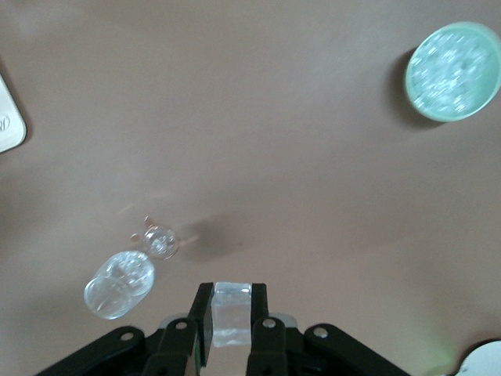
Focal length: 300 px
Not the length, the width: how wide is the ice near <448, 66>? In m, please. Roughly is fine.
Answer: Around 0.10 m across.
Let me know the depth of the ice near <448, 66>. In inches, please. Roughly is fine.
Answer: Maybe 18 in.
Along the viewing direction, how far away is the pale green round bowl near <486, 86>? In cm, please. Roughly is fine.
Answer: 45 cm, roughly.
